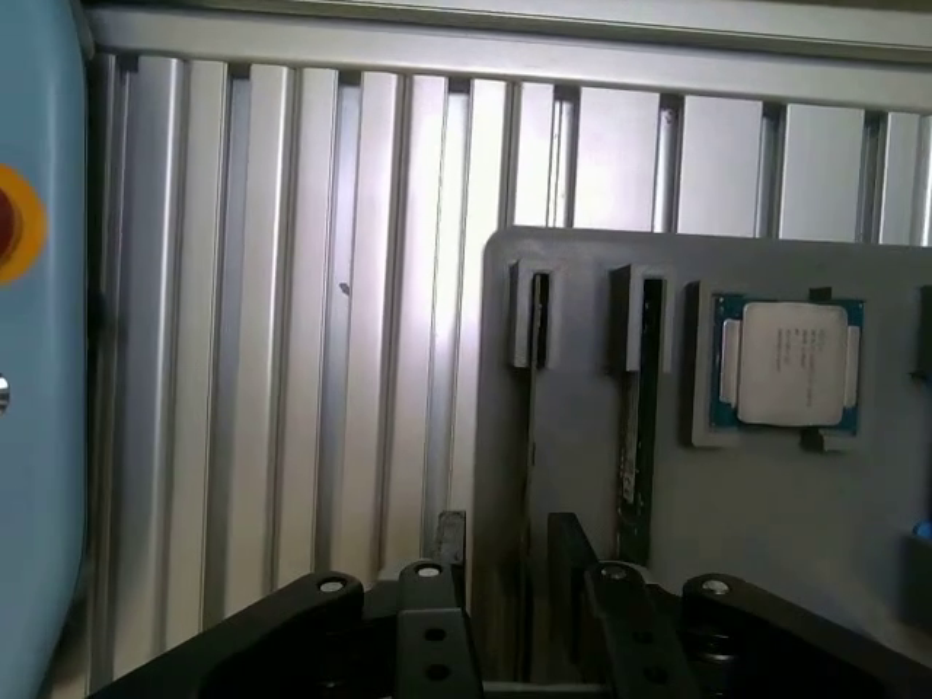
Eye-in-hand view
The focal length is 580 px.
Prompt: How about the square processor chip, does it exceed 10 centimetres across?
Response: No

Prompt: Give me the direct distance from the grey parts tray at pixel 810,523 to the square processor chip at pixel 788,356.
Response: 6.6 centimetres

